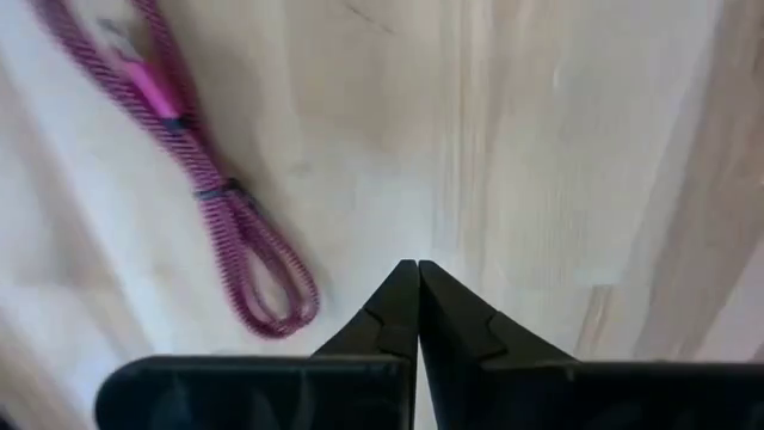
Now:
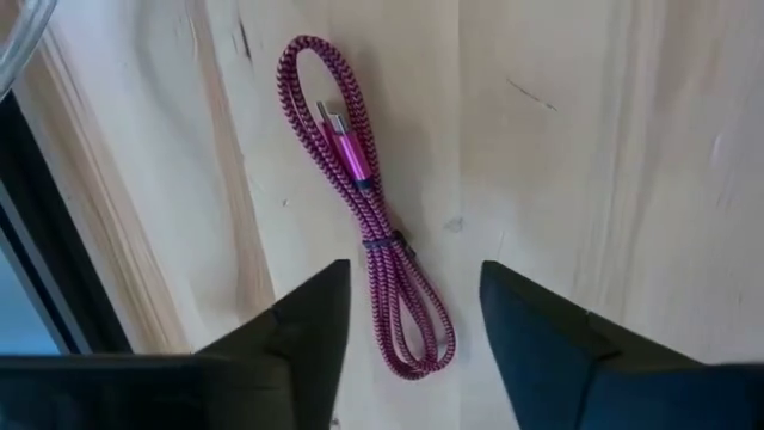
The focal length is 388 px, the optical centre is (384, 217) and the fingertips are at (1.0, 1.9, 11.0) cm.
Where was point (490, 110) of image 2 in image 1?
[320, 34]
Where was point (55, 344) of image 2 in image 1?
out of view
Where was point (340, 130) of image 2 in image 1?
[134, 56]
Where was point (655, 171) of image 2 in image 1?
[500, 106]
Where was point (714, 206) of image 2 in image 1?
[557, 140]
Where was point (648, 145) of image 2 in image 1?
[491, 77]
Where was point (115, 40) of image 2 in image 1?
out of view
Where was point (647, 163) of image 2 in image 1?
[492, 96]
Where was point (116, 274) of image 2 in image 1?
out of view
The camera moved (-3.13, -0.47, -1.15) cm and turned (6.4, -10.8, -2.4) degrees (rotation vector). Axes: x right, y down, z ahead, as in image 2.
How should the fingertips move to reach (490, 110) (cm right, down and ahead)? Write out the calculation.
Same point in image 1: (320, 34)
Lens distortion: small
Corrected for the turn = (320, 34) rotated by (-6.4, 10.8, 2.4) degrees = (401, 85)
Disparity in x = 401 - 490 = -89 px
Pixels from centre = 401 - 384 = 17 px
Depth = (focal length * move right - pixels from centre * move ahead) / disparity = (388 * (-3.13) - 17 * (-1.15)) / (-89) = (-1214.44 - (-19.55)) / (-89) = -1194.89 / (-89) = 13.4 cm
Right of the camera = (x - centre x) * depth / focal length = (490 - 384) * 13.4 / 388 = 3.7 cm
Down from the camera = (y - centre y) * depth / focal length = (110 - 217) * 13.4 / 388 = -3.7 cm
Offset = (right, down, depth) - fingertips = (3.7, -3.7, 13.4) - (1.0, 1.9, 11.0) = (2.7, -5.6, 2.4) cm
Would the fingertips close on that exact spot? no
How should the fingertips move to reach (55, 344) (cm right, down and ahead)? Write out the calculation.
Same point in image 1: out of view, so can't triangulate
Depth ≈ 18.8 cm
Right of the camera ≈ -16.2 cm
Down from the camera ≈ 6.2 cm
Offset = (right, down, depth) - fingertips = (-16.2, 6.2, 18.8) - (1.0, 1.9, 11.0) = (-17.2, 4.3, 7.8) cm
Would the fingertips close on that exact spot? no
